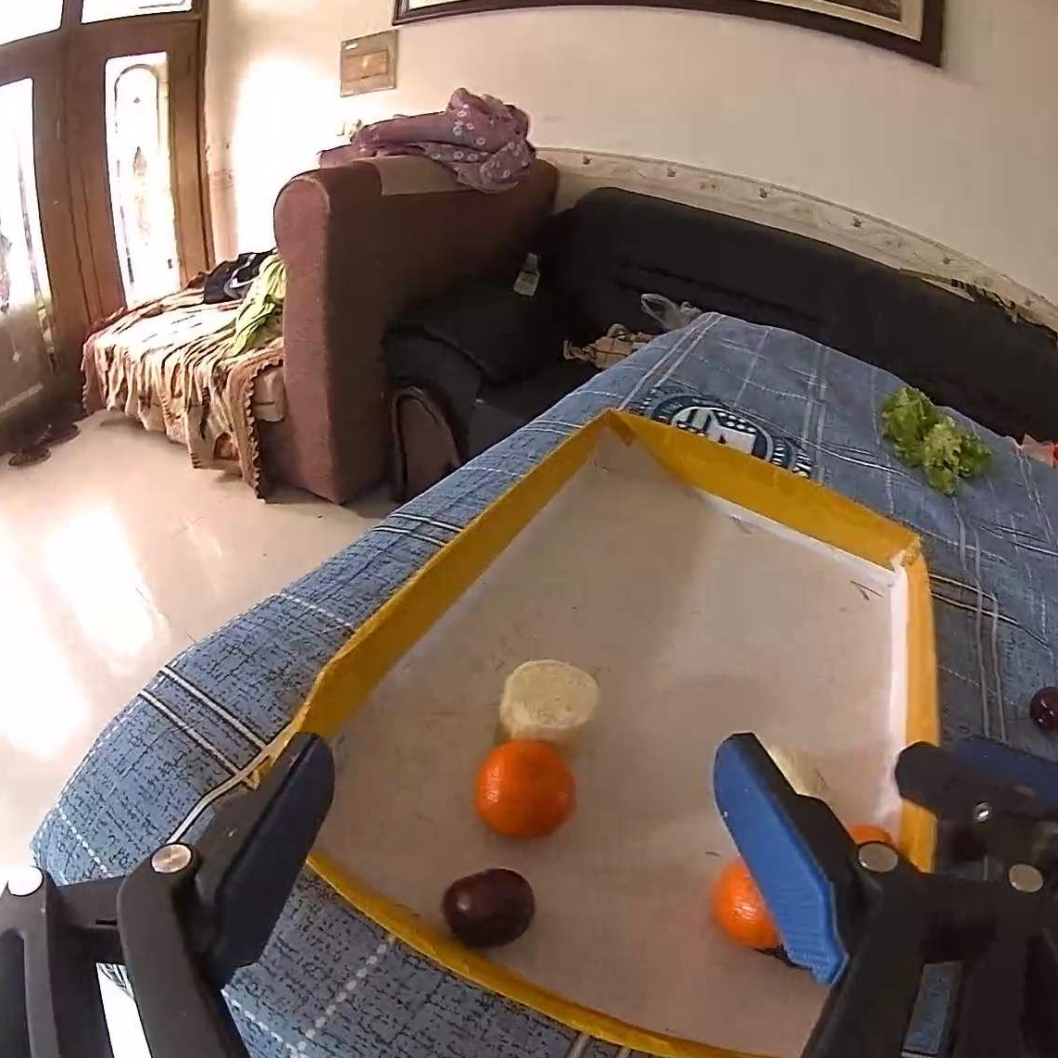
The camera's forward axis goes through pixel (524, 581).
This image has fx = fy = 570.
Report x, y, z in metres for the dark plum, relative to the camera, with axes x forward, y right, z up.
(0.156, -0.011, -0.100)
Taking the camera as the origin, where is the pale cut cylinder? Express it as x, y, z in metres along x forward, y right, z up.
(0.206, 0.009, -0.043)
